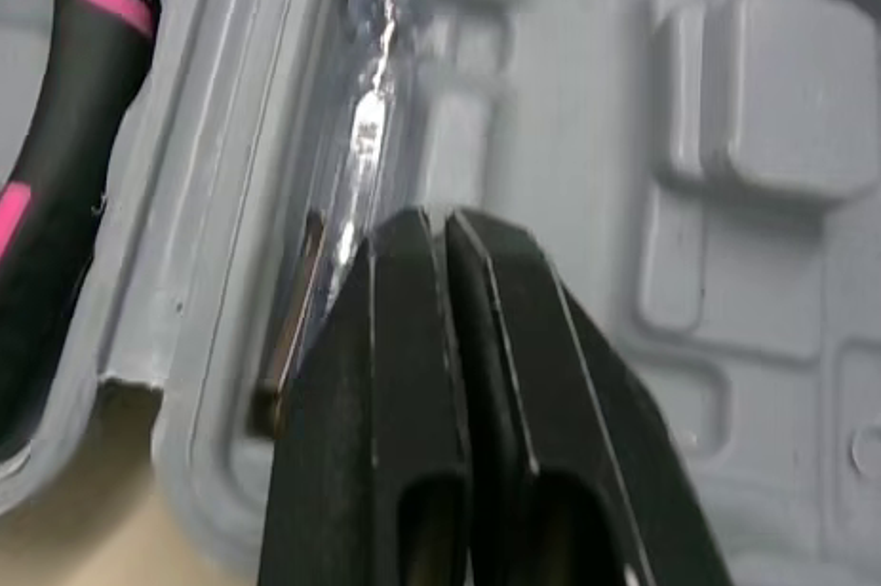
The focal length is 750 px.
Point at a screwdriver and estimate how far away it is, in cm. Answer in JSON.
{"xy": [364, 174], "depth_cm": 10.6}
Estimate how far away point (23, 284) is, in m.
0.090
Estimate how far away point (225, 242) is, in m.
0.092
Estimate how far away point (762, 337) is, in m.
0.107
